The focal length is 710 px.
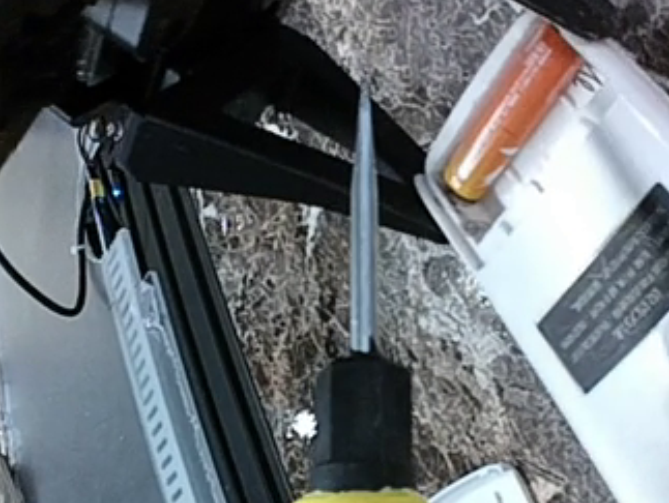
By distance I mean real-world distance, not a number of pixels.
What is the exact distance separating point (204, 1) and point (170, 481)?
320 millimetres

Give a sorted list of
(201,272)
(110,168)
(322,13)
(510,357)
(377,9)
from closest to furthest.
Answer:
(510,357) → (377,9) → (322,13) → (201,272) → (110,168)

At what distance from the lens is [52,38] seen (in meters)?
0.098

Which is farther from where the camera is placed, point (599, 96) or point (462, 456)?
point (462, 456)

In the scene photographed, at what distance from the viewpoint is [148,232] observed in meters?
0.444

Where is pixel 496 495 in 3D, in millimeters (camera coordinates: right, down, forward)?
(54, 81, 222)

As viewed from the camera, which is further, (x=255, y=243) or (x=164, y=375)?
(x=164, y=375)

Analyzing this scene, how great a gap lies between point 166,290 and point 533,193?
1.050 feet

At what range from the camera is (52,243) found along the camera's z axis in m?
0.600

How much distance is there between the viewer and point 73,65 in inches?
4.34

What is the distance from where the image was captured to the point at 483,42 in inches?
9.46

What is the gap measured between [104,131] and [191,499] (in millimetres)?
270

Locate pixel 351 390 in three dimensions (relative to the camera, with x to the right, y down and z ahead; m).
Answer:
(0.002, 0.017, 0.088)

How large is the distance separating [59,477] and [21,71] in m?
0.563

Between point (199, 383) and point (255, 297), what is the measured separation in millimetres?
73

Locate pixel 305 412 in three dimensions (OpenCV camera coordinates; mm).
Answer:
(-13, 71, 308)

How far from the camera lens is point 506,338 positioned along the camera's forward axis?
226 mm

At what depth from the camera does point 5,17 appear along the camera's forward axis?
8.0 cm

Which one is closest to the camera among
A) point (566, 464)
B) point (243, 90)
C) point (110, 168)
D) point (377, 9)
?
point (243, 90)

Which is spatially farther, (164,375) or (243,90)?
(164,375)

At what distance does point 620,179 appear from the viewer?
0.116m

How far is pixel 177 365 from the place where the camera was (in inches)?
15.63

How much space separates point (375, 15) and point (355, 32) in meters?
0.013
